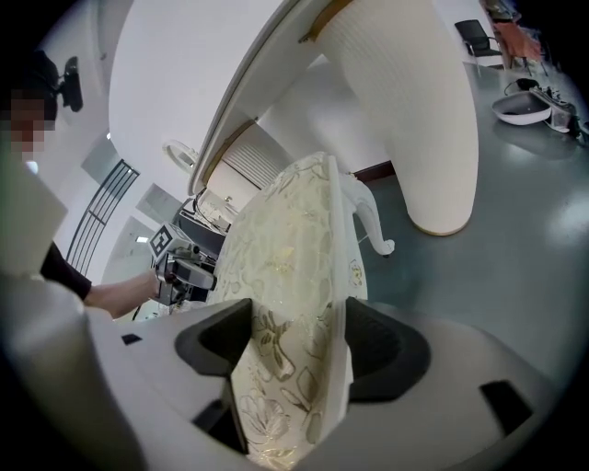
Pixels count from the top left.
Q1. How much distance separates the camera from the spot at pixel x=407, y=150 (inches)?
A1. Approx. 11.0 inches

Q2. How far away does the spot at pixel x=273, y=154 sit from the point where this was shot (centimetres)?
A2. Approx. 54.3 centimetres

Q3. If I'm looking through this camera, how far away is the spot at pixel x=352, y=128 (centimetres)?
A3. Approx. 59.3 centimetres

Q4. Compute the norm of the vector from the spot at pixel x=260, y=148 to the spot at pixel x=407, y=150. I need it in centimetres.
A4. Approx. 51.4 centimetres

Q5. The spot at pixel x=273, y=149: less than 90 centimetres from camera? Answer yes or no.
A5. Yes

